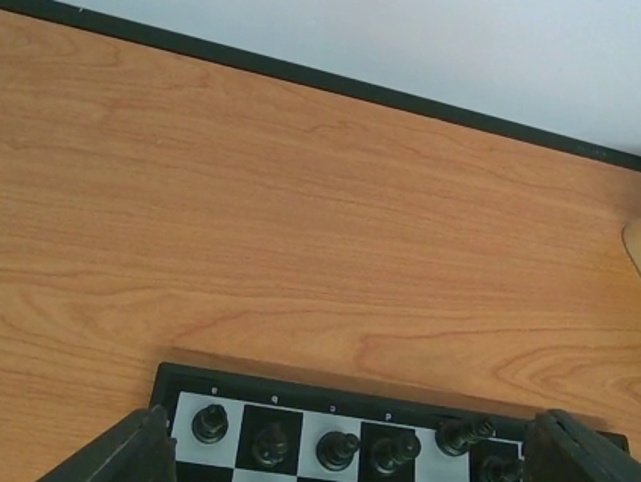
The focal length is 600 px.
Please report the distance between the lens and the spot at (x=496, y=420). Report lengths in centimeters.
about 33.8cm
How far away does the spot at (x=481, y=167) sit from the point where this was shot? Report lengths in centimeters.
about 45.1cm
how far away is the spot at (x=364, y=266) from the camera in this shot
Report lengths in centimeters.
about 38.3cm
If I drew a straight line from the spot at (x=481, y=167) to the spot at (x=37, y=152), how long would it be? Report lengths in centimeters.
about 30.8cm
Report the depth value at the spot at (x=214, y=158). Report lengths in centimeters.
about 39.1cm
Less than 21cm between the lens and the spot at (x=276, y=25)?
no
